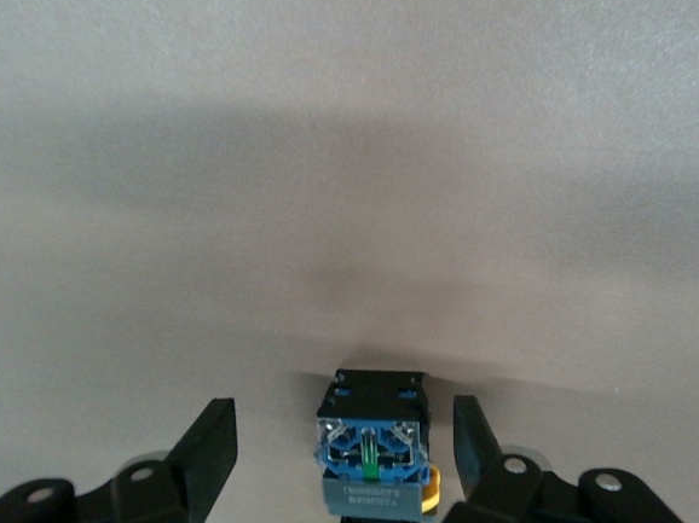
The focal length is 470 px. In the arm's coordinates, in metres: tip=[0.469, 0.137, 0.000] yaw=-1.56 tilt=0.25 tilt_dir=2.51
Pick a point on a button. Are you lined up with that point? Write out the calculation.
Button: at (371, 451)
Spot straight below the gripper: (345, 415)
Error right in the picture ~ 0.012 m
Error up in the picture ~ 0.001 m
Picture right, in the arm's axes = (cos(yaw), sin(yaw)) = (cos(-1.56), sin(-1.56)) = (0.011, -1.000)
Picture up, in the arm's axes = (-sin(yaw), cos(yaw)) = (1.000, 0.011)
Move = error right * picture right + error up * picture up = 0.012 * (0.011, -1.000) + 0.001 * (1.000, 0.011) = (0.001, -0.012) m
Target = tip + move = (0.469, 0.137) + (0.001, -0.012) = (0.470, 0.125) m
Length of the move = sqrt(0.001**2 + (-0.012)**2) = 0.012 m
Lined up (within 0.02 m)? 0.012 < 0.02, so yes
